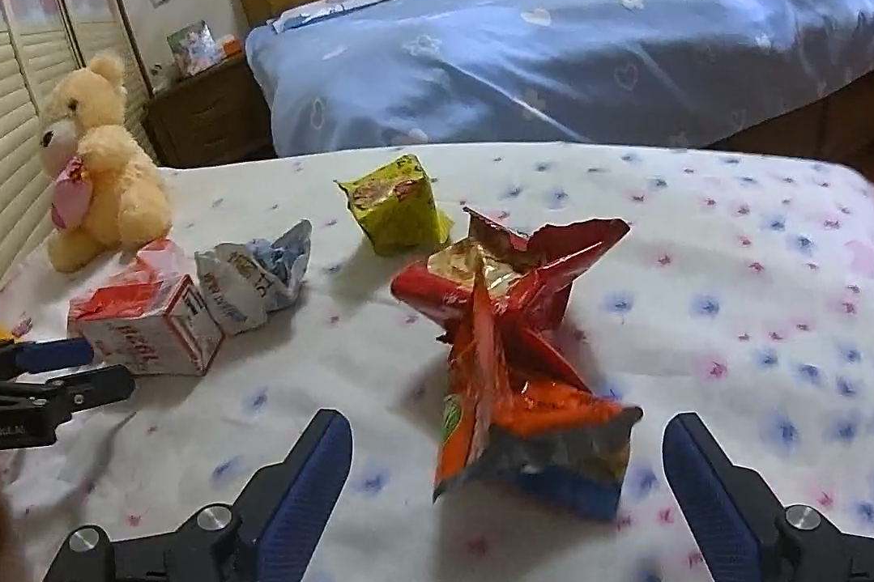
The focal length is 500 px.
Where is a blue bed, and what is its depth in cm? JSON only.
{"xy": [590, 52], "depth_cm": 53.5}
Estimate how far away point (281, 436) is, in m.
0.186
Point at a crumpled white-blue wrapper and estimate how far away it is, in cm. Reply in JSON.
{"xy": [257, 275], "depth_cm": 23.1}
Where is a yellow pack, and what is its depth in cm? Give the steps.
Position in the image: (395, 207)
Edge pixels: (361, 228), (432, 192)
Size in pixels = √((432 − 361)² + (228 − 192)²) = 80 px
Actual size ≈ 4.2 cm
Depth = focal length × actual size ÷ size in pixels = 500 × 4.2 ÷ 80 = 26.2 cm
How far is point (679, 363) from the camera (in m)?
0.176
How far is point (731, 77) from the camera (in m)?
0.639
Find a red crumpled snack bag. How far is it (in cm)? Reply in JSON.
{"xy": [525, 361], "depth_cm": 16.3}
